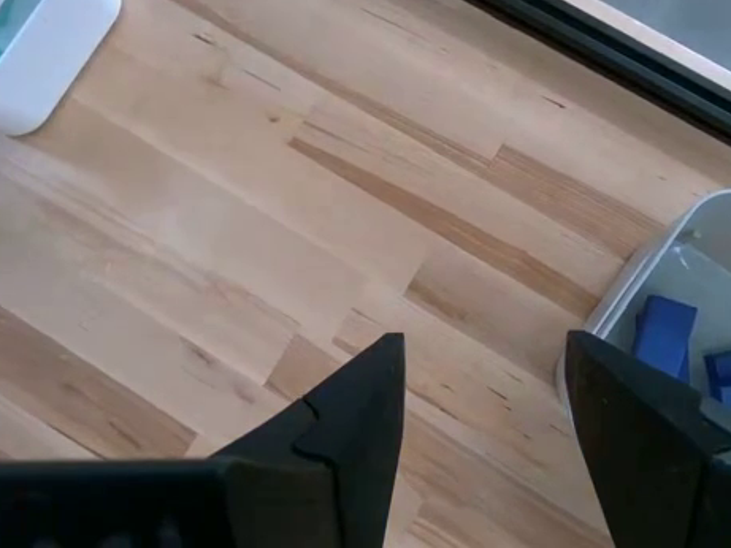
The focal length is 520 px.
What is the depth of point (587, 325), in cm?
31.1
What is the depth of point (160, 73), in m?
0.336
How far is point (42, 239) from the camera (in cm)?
32.5
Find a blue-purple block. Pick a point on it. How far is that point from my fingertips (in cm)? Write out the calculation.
Where the fingertips would meet: at (493, 352), depth ≈ 10.9 cm
Blue-purple block: at (666, 317), depth ≈ 28.4 cm
Ahead = object depth - fingertip depth = 28.4 - 10.9 = 17.5 cm
Right of the fingertips ≈ 11.3 cm
Down from the fingertips ≈ 1.1 cm
Total distance = √(ahead² + right² + down²) = √(17.5² + 11.3² + 1.1²) = 20.9 cm
